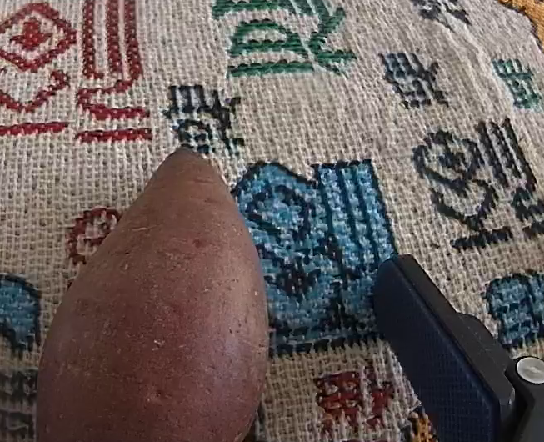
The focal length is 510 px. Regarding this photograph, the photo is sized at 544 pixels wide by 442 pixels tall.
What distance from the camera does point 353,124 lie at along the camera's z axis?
14.2 centimetres

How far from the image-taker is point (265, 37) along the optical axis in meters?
0.153

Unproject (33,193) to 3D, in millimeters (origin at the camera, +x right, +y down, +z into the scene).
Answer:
(-58, -5, 118)

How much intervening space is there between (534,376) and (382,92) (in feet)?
0.318

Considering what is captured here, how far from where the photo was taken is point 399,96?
5.88 inches

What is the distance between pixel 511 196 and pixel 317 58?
72mm

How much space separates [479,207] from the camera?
0.136 m

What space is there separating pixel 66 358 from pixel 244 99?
8.8 centimetres

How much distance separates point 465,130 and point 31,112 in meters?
0.127

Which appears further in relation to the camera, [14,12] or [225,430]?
[14,12]

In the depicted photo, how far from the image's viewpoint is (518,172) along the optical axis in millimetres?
143

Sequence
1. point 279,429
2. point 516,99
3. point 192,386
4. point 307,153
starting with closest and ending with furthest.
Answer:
1. point 192,386
2. point 279,429
3. point 307,153
4. point 516,99

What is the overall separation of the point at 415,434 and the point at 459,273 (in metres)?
0.042

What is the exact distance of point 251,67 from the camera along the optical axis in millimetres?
146

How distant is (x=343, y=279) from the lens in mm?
122

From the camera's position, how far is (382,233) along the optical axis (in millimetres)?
129

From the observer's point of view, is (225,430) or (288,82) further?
(288,82)

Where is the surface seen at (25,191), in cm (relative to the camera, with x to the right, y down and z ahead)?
(-6.1, -0.6, 11.7)

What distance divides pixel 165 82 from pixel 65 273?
6.1 centimetres

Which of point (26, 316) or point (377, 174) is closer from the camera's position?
point (26, 316)

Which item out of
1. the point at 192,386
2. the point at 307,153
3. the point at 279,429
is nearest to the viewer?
the point at 192,386

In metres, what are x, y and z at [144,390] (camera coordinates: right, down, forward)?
(-0.018, 0.026, 0.074)

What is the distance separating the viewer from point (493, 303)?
0.124 m
